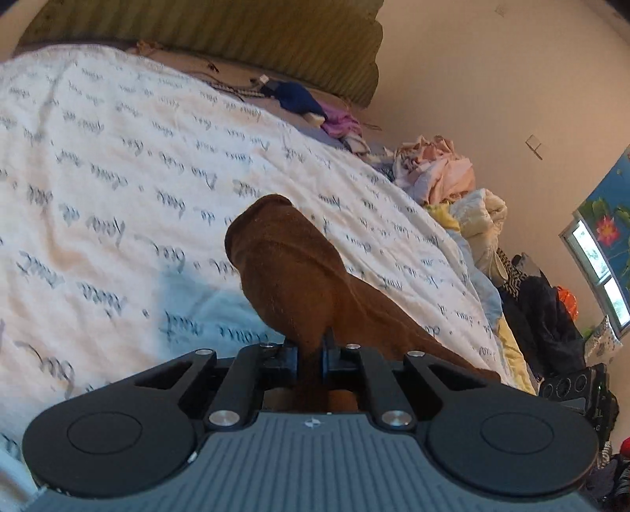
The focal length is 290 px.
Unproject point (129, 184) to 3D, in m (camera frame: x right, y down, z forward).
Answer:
(-0.181, -0.081, 0.247)

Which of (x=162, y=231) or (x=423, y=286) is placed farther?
(x=423, y=286)

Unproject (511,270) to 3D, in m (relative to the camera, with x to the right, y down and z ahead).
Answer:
(0.699, 0.019, 0.849)

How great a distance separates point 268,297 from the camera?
140 millimetres

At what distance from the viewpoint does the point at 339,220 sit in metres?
0.43

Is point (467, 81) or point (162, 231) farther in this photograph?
point (467, 81)

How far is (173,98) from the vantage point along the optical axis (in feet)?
1.21

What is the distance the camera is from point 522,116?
1.41m

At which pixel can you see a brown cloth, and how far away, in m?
[291,268], 0.149 m

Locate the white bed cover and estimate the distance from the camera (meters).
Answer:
(118,166), 0.249 meters

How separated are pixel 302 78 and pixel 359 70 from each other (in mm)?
487

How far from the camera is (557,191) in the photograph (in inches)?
55.46

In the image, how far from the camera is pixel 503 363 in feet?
1.49

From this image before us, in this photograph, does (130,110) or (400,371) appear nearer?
(400,371)

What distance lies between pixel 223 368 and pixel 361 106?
2.21m

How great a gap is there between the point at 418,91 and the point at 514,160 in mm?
837

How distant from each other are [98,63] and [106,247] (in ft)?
1.31

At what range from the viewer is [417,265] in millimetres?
489

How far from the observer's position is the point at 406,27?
1.39m
